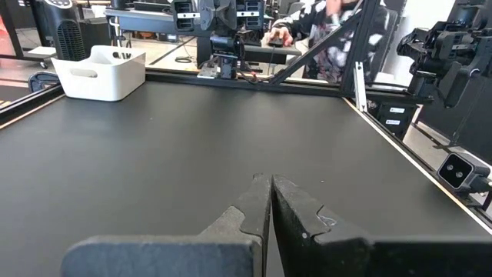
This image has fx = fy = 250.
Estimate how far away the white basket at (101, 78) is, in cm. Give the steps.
True size ≈ 20.1 cm
Edge pixels: (57, 73), (144, 73)
Size in the image = 144 - 57 = 87 px
Distance from the camera = focal length * true size / size in the image = 250 * 20.1 / 87 = 57.8 cm
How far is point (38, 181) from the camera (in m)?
0.309
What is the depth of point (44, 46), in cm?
375.5
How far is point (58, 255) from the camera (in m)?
0.230
